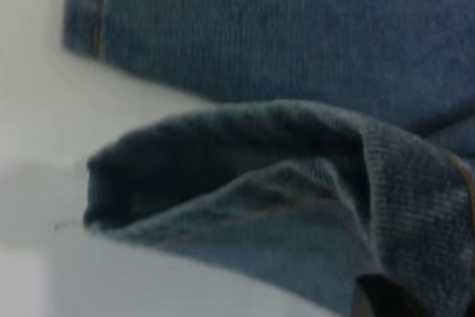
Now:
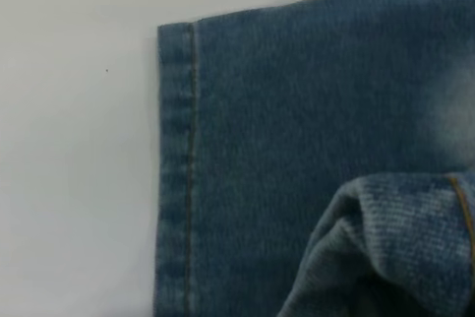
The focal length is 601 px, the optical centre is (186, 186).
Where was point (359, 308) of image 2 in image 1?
on the gripper
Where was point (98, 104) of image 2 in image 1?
out of view
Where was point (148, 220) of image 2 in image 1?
out of view
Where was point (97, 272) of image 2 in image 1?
out of view
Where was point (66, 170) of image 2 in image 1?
out of view
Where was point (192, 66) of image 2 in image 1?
out of view
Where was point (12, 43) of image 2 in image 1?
out of view
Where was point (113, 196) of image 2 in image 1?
out of view
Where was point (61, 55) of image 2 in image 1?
out of view
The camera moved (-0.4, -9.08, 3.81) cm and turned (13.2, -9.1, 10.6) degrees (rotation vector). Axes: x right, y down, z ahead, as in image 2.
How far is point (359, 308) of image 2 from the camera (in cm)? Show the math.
Same point in image 1: it moves with the camera, so can't triangulate
Estimated depth ≈ 12.1 cm
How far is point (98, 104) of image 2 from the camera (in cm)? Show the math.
Same point in image 1: out of view, so can't triangulate
Estimated depth ≈ 26.9 cm
